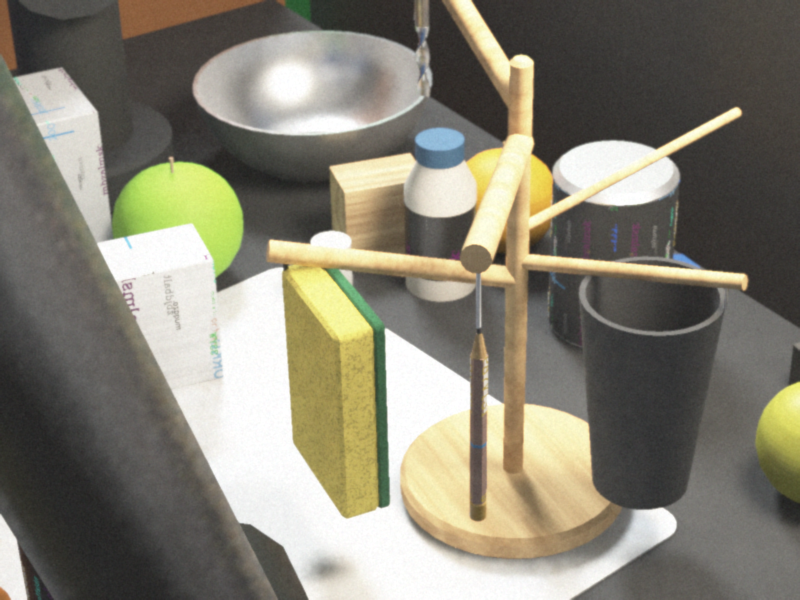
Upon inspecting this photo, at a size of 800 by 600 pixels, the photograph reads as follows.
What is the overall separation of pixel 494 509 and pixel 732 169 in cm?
35.7

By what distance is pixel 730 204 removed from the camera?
3.822 feet

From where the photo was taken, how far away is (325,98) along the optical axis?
131.2cm

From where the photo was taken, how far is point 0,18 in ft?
4.532

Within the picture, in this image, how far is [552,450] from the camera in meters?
0.947

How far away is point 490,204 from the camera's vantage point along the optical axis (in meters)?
0.738

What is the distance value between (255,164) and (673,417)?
0.465m

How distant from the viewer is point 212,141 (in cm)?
129.4

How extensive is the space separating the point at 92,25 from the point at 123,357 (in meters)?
0.666

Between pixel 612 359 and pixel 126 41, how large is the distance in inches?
29.59

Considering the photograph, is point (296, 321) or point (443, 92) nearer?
point (296, 321)

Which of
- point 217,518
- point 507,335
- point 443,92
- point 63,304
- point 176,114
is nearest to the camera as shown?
point 63,304

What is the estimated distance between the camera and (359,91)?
130.7cm

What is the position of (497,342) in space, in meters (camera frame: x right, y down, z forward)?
(0.060, 0.026, 1.063)

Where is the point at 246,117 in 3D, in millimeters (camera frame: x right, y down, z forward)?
(-114, -135, 1287)

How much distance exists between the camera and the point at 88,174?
1.075m

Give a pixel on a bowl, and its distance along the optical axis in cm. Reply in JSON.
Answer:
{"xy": [311, 101], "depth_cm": 131.2}

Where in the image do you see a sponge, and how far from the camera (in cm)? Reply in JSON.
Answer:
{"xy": [337, 387], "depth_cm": 81.4}

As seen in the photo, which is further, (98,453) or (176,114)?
(176,114)
